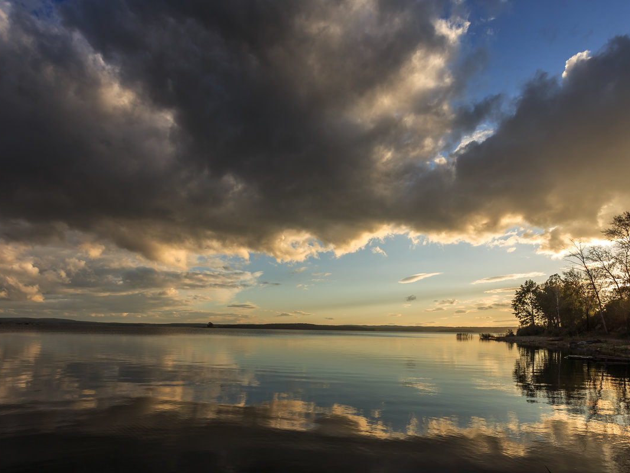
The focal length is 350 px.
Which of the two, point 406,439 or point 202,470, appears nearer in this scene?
point 202,470

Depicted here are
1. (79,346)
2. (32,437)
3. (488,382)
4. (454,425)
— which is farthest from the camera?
(79,346)

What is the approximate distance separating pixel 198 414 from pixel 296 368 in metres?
17.7

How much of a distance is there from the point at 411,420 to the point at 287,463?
694cm

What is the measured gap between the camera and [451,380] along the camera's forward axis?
27.0 metres

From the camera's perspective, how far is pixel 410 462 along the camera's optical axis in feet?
34.6

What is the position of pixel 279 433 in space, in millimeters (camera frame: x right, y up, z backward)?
(-1299, -7229, -12977)

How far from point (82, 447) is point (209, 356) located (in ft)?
107

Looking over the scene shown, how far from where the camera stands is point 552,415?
16.3m

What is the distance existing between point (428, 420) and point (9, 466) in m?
14.4

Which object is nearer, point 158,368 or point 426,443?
point 426,443

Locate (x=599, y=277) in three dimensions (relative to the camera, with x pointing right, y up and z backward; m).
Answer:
(61.33, -8.82, -75.65)

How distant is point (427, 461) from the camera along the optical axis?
10621mm

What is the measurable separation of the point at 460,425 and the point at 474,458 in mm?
3666

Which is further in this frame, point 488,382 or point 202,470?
point 488,382

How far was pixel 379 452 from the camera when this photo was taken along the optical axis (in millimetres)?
11248

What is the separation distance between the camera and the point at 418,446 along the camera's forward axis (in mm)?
11917

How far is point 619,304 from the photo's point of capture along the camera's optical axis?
72.4 metres

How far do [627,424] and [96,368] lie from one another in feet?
112

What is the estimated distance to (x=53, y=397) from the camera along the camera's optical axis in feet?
59.6

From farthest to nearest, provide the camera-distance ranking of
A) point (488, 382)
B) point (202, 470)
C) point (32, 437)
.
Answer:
point (488, 382) → point (32, 437) → point (202, 470)

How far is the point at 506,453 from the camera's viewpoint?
1150 cm

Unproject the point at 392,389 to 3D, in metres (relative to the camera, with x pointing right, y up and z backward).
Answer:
(4.93, -9.68, -22.29)
